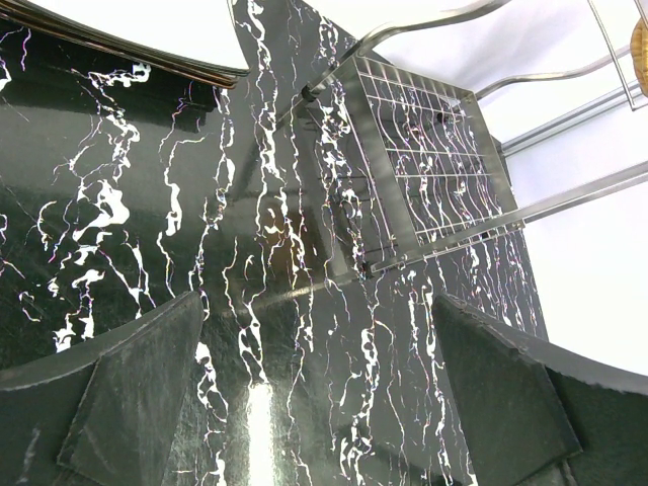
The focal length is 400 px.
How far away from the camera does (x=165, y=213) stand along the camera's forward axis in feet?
1.182

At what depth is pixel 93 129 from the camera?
0.339 metres

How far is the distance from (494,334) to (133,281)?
0.303 meters

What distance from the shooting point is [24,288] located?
275 mm

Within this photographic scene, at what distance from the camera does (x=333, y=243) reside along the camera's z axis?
493 millimetres

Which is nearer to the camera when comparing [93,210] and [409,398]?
[93,210]

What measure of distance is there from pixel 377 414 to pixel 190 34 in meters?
0.446

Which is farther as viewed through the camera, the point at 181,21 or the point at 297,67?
the point at 297,67

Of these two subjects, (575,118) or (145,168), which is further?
(575,118)

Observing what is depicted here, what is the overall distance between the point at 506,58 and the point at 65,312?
0.808 meters

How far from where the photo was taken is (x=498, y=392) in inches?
3.71

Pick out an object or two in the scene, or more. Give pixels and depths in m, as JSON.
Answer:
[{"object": "table", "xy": [320, 394], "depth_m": 0.415}]

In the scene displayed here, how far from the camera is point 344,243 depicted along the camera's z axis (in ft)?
1.665

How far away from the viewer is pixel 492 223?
39.7 cm

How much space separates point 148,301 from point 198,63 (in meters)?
0.224

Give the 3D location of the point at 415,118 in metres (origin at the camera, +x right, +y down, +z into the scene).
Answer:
(0.168, -0.239, 0.735)

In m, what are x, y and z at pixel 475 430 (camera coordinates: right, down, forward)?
(0.042, 0.051, 0.109)

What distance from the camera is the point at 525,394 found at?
0.268ft
